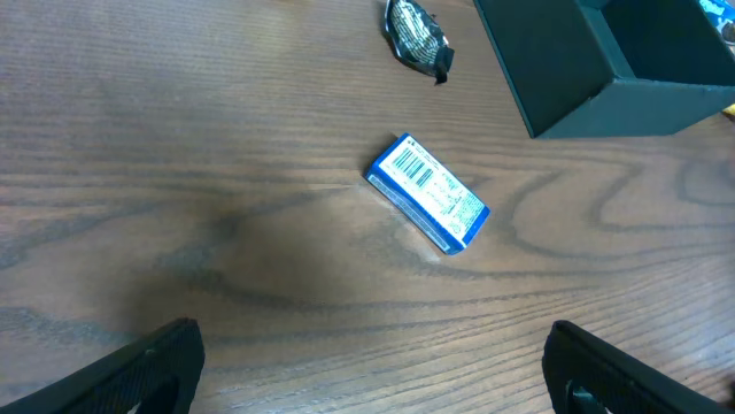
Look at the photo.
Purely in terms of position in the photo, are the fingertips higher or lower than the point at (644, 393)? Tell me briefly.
In the photo, the fingertips appear higher than the point at (644, 393).
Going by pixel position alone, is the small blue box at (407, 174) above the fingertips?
Yes.
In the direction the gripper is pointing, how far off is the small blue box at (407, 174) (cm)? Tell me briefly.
14.5 centimeters from the fingertips.
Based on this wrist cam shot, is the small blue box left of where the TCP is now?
No.
